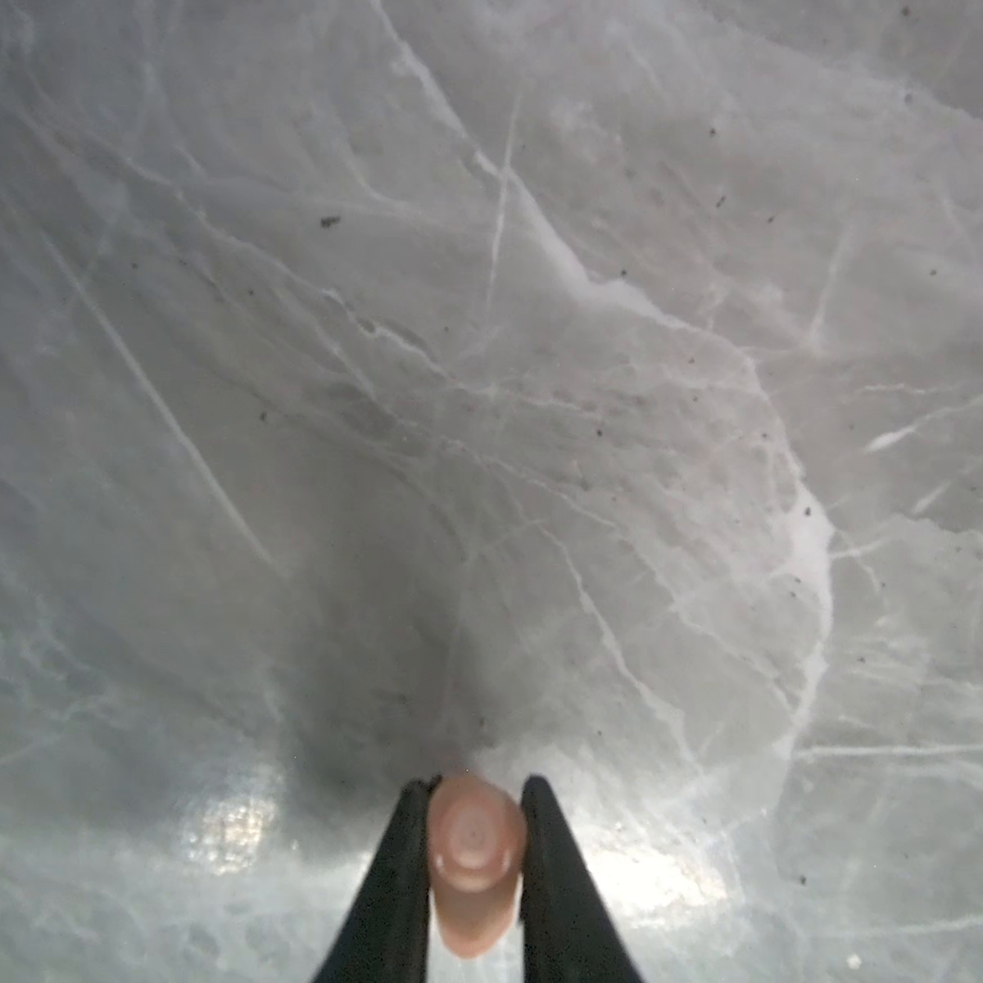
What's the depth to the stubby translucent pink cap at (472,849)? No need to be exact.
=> About 8 centimetres
